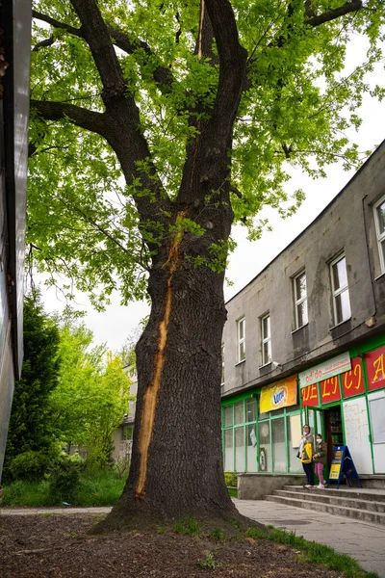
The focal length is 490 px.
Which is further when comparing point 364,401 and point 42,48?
point 364,401

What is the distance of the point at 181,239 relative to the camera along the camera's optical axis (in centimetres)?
658

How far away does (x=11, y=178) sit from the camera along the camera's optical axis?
2662 millimetres

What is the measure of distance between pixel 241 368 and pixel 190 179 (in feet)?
47.4

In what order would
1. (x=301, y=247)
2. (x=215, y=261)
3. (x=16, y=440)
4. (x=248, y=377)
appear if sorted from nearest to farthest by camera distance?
(x=215, y=261), (x=16, y=440), (x=301, y=247), (x=248, y=377)

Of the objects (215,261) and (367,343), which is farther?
(367,343)

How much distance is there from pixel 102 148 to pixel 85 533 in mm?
7788

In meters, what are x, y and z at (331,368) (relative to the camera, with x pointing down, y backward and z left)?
(2.25, -13.89, -3.94)

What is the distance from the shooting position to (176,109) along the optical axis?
26.0ft

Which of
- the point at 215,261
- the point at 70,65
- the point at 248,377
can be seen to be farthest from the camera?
the point at 248,377

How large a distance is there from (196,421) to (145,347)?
1145 mm

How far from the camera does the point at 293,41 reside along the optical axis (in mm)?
7422

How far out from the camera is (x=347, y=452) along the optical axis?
1236 centimetres

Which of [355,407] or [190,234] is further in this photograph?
[355,407]

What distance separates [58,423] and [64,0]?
15.5m

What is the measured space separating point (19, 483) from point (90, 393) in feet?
32.6

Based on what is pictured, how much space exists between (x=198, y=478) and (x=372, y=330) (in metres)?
7.19

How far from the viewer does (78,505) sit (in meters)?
10.8

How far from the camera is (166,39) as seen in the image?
8.01 m

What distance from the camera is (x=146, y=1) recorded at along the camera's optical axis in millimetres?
10016

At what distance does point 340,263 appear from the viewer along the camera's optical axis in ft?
45.7

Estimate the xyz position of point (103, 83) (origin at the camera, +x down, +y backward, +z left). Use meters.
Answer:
(-3.17, -7.57, 1.37)

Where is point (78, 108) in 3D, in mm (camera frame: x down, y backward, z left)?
(-2773, -7543, 1752)
